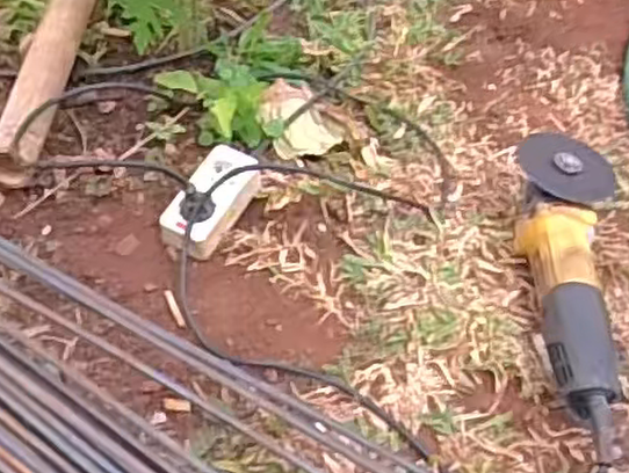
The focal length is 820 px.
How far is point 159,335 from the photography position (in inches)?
26.84

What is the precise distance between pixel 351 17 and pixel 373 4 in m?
0.059

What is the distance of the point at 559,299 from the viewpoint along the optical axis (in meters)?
0.723

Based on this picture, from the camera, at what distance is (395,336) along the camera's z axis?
29.94 inches

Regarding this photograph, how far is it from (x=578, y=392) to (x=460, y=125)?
16.24 inches

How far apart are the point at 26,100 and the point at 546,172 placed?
542mm

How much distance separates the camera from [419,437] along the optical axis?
27.60 inches

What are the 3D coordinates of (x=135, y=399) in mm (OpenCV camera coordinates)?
(-158, 143, 722)

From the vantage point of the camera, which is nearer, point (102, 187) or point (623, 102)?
point (102, 187)

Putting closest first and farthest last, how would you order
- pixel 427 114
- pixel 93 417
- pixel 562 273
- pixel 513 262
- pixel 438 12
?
pixel 93 417, pixel 562 273, pixel 513 262, pixel 427 114, pixel 438 12

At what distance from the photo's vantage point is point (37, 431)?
642 mm

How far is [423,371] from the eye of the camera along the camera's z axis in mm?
738

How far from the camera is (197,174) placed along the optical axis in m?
0.827

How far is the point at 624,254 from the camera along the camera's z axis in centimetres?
85.8

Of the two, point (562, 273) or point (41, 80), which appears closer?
point (562, 273)

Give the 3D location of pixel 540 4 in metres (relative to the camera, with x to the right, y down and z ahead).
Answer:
(0.332, -0.342, 1.193)

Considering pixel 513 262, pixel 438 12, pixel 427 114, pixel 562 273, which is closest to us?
pixel 562 273

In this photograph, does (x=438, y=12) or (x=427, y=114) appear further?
(x=438, y=12)

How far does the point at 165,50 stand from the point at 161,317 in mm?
380

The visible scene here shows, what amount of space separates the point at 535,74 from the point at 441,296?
0.439 meters

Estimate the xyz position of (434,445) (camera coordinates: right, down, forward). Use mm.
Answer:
(101, 176, 697)

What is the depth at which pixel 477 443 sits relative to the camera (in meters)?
0.705

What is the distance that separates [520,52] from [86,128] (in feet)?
1.938
